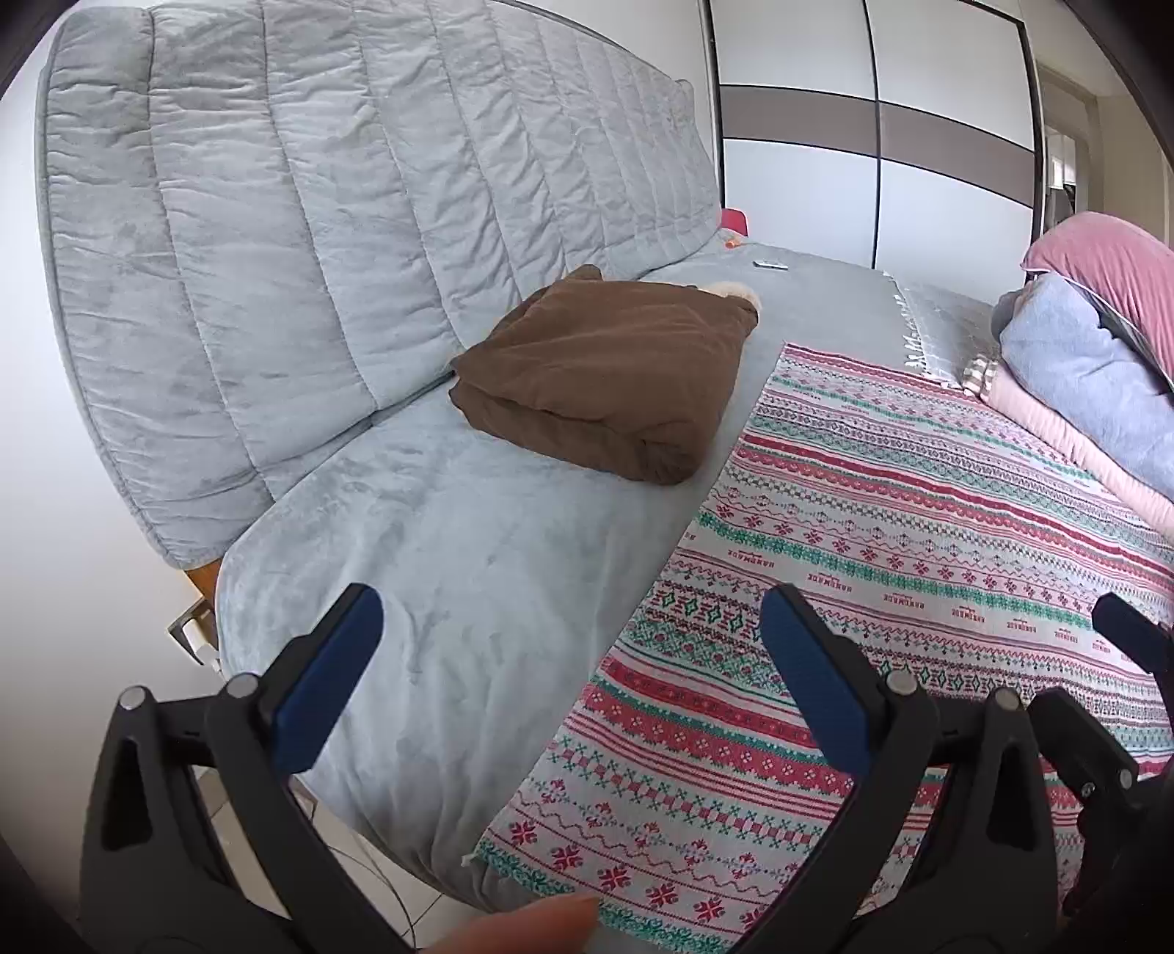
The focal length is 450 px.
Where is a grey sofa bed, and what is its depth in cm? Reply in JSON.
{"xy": [456, 558], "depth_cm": 34.5}
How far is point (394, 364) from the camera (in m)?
0.455
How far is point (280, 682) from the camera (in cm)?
6.4
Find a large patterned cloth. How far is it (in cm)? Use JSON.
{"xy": [918, 558], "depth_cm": 31.8}
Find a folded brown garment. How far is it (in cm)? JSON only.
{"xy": [610, 375], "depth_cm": 44.5}
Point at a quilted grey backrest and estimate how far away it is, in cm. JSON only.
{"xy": [331, 221], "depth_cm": 36.0}
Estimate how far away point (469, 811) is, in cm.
19.3
